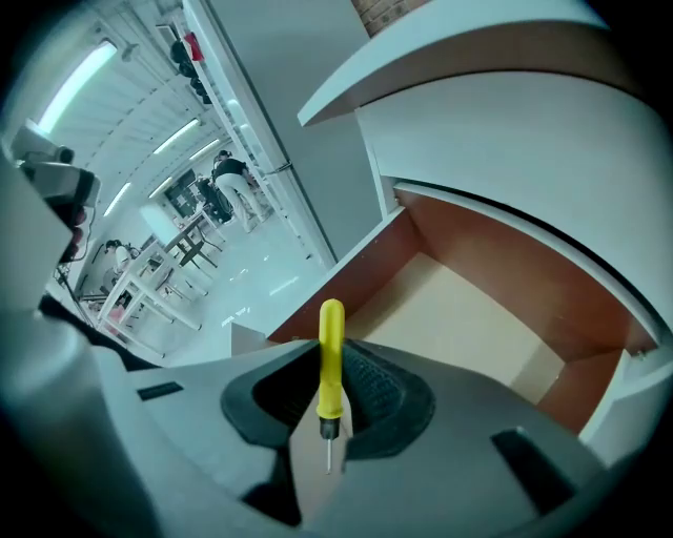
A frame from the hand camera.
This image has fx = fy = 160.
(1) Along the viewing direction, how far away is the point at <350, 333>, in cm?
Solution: The depth is 24.8 cm.
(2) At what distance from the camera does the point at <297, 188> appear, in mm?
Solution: 499 mm or so.
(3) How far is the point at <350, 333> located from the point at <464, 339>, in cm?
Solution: Roughly 16.6 cm.
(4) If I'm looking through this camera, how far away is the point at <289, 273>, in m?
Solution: 1.312 m.
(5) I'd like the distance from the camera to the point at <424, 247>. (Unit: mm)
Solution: Somewhere near 243 mm.
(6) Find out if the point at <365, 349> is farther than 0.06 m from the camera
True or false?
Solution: true
